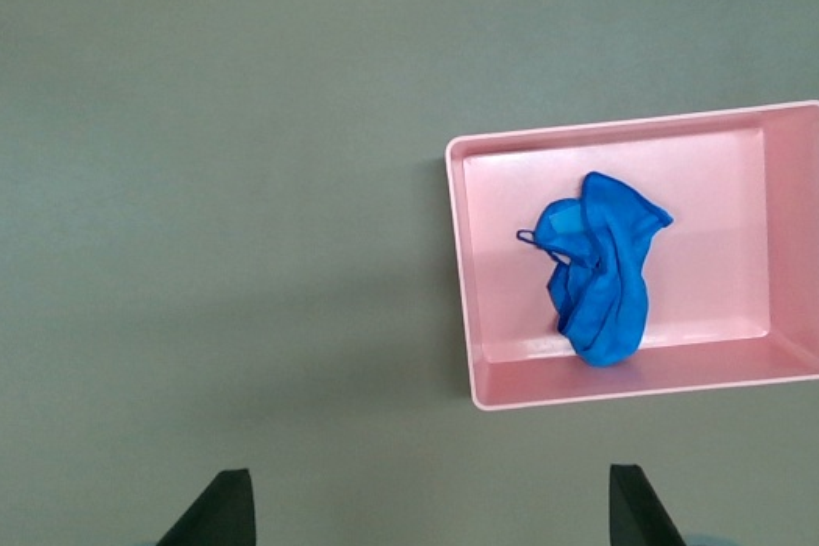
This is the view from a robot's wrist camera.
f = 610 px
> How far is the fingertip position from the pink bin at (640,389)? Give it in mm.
427 millimetres
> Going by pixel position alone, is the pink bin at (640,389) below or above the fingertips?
above
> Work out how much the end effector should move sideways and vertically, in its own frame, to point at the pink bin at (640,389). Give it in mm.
169 millimetres to the right and 105 millimetres down
